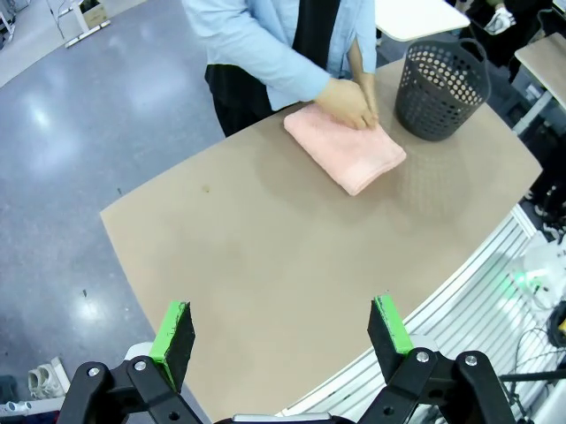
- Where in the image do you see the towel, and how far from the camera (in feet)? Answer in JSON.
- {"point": [345, 148], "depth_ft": 2.4}
